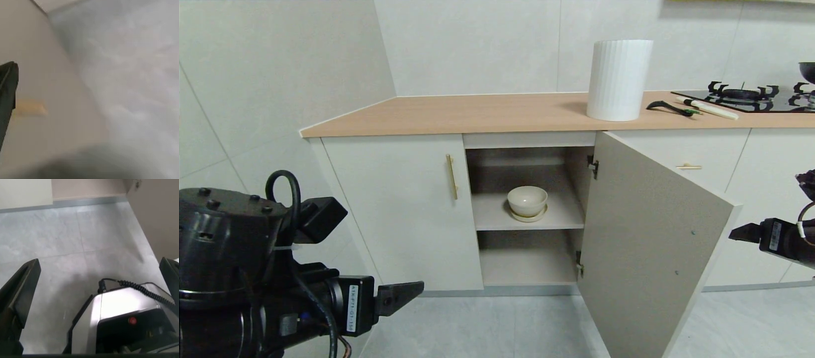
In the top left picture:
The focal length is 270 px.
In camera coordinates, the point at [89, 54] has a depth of 81.2 centimeters.
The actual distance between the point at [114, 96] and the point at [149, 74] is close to 11.7 centimeters.
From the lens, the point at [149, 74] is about 75.6 centimeters away.
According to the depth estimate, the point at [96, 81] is 79.9 centimeters from the camera.
